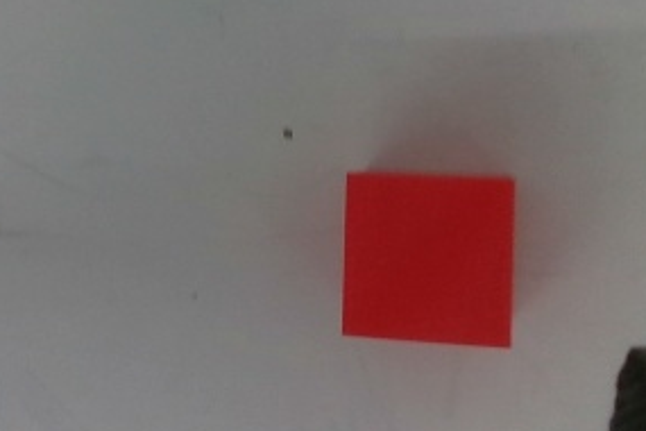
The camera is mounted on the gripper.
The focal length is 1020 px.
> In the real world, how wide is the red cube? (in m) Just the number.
0.050
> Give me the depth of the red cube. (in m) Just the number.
0.300
